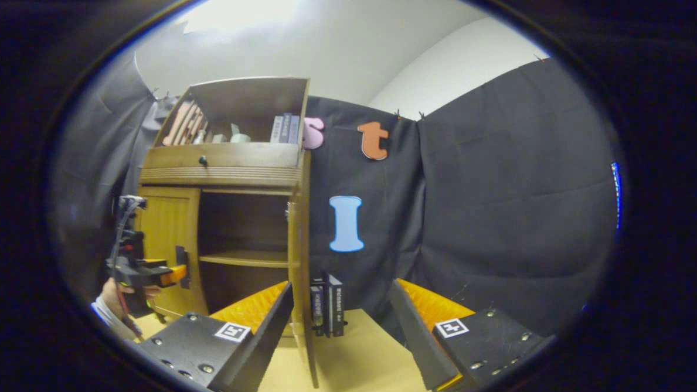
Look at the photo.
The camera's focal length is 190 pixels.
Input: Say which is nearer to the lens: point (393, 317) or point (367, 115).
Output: Point (393, 317)
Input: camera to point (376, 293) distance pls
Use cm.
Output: 84.8 centimeters
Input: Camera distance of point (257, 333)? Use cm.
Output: 6.4 centimeters
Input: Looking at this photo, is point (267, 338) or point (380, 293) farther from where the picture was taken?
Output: Point (380, 293)
